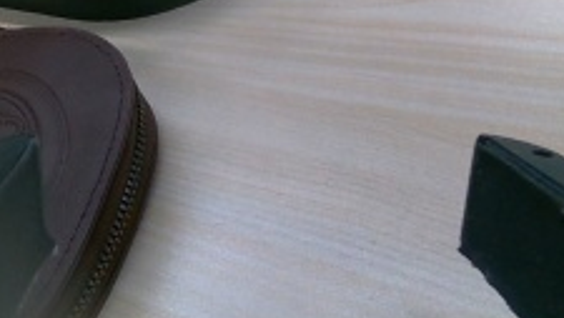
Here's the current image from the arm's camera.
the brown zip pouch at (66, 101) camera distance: 15.4 centimeters.
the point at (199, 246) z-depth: 16.2 centimeters.
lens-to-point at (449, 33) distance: 18.9 centimeters.
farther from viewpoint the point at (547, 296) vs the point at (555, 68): The point at (555, 68).
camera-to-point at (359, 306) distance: 14.9 centimeters.
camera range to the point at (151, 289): 15.6 centimeters.
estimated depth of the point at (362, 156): 17.0 centimeters.
